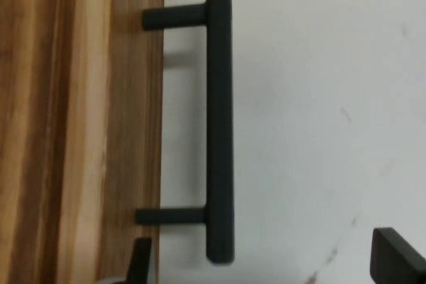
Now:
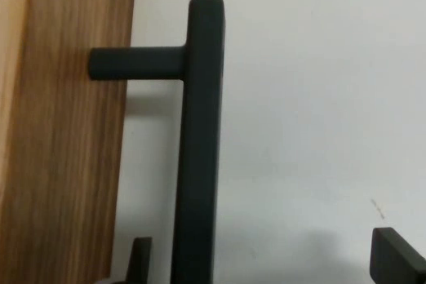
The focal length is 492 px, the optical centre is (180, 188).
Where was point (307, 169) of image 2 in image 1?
[293, 96]
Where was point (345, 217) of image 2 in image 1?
[321, 126]
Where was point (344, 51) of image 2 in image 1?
[316, 15]
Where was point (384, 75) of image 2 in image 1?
[344, 29]
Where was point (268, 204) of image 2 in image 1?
[267, 122]
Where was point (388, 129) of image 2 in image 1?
[348, 65]
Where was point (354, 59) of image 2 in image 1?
[323, 20]
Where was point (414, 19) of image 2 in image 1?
out of view
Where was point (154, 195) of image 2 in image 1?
[187, 123]
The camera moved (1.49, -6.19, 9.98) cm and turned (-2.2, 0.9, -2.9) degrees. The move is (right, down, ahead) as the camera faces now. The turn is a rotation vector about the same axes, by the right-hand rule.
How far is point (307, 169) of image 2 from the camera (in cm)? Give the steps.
Same point in image 1: (293, 96)
Lens distortion: small
Corrected for the turn = (293, 96) rotated by (2.2, -0.9, 2.9) degrees = (291, 82)
Shift in y = 82 − 169 = -87 px
Pixels from centre = 82 − 188 = -106 px
Depth = (focal length × move down − pixels from centre × move ahead) / shift = (492 × (-6.19) − (-106) × 9.98) / (-87) = (-3045.48 − (-1057.88)) / (-87) = -1987.6 / (-87) = 22.8 cm
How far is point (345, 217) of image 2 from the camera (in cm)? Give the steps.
Same point in image 1: (321, 126)
Lens distortion: small
Corrected for the turn = (321, 126) rotated by (2.2, -0.9, 2.9) degrees = (317, 114)
Shift in y = 114 − 217 = -103 px
Pixels from centre = 114 − 188 = -74 px
Depth = (focal length × move down − pixels from centre × move ahead) / shift = (492 × (-6.19) − (-74) × 9.98) / (-103) = (-3045.48 − (-738.52)) / (-103) = -2306.96 / (-103) = 22.4 cm
